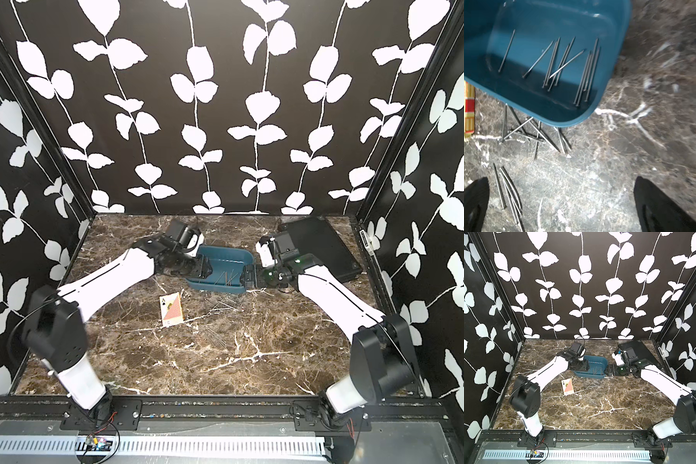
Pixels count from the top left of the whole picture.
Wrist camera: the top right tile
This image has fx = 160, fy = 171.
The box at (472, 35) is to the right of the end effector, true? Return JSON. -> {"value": false}
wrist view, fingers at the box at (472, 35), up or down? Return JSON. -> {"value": "up"}
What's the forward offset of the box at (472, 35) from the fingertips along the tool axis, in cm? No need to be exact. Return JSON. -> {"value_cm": 22}
